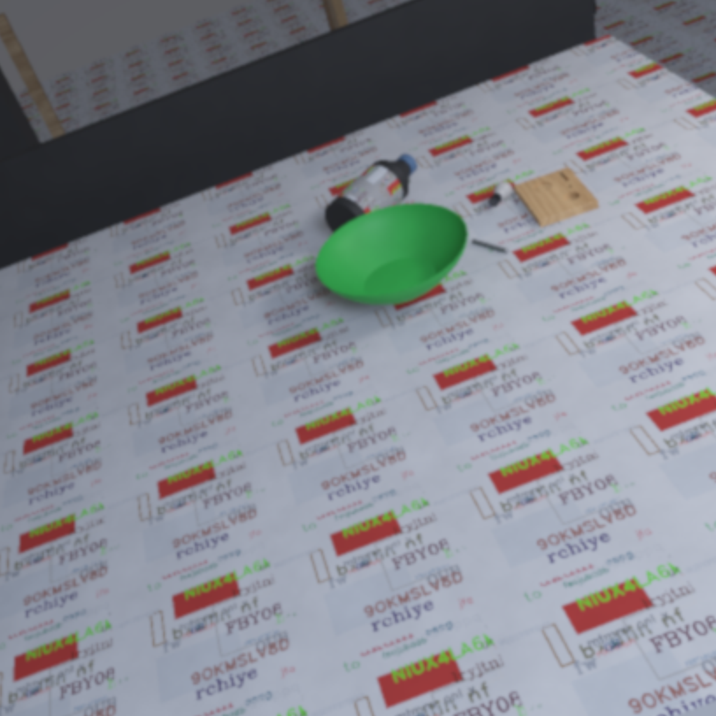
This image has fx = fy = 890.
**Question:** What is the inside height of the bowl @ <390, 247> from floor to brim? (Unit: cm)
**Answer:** 5.0

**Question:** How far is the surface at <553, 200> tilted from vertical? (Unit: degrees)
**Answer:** 89

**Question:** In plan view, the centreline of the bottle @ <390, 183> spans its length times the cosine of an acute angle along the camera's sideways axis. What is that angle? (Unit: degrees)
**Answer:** 53

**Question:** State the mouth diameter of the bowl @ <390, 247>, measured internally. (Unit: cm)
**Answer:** 18.3

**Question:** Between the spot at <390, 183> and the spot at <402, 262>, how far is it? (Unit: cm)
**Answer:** 13.0

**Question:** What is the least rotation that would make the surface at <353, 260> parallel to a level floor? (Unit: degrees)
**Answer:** 42

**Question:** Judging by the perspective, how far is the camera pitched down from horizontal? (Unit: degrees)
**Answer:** 39

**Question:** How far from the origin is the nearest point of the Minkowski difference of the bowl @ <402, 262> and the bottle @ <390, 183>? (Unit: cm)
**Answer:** 1.3

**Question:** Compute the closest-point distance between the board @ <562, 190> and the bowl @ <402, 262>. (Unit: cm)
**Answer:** 10.2

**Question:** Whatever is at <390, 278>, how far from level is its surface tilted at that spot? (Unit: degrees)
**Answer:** 0

